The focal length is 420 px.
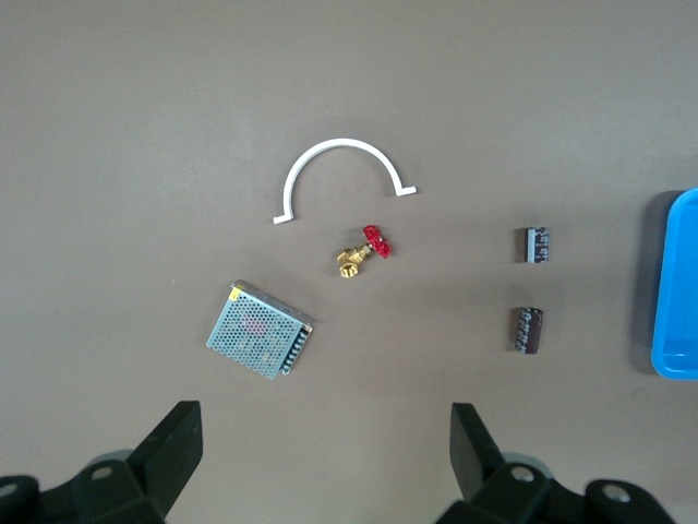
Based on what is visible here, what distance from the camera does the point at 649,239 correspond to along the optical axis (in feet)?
1.918

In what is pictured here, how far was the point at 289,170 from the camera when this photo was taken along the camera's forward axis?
1.942ft

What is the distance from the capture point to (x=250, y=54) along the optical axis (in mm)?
566

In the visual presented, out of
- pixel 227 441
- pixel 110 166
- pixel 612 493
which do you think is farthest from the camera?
pixel 227 441

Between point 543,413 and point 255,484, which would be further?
point 255,484

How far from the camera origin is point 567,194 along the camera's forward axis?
22.81 inches

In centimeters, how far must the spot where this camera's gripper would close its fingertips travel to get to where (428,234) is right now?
46.3

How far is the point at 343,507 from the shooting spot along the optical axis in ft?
2.248

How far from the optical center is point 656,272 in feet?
1.943

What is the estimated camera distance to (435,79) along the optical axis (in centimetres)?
56.0

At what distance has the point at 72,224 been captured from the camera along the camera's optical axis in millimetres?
622

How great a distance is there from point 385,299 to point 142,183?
38.9 centimetres

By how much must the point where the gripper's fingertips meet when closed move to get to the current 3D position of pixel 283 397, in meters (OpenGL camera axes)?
(-0.098, -0.141, -0.491)

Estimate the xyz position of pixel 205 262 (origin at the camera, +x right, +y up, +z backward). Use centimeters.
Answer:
(-21.6, 0.6, -62.2)

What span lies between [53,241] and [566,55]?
770mm

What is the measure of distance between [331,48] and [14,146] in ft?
1.561

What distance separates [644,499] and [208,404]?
26.05 inches

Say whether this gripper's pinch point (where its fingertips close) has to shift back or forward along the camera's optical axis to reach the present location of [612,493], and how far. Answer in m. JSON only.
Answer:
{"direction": "back", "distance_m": 0.069}

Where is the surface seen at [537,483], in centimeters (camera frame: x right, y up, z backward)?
(4.4, -5.2, -10.1)

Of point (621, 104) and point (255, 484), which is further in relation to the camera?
point (255, 484)

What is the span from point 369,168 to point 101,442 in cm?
61.4

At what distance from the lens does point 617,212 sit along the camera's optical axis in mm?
580

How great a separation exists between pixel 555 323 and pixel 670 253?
17.0 cm

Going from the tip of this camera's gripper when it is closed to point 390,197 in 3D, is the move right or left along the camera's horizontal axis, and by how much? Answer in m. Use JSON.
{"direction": "right", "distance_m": 0.064}

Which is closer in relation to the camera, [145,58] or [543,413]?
[145,58]

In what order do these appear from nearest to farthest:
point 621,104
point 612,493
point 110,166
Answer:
1. point 612,493
2. point 621,104
3. point 110,166

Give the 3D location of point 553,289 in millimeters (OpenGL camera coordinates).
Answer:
(288, -33, -604)
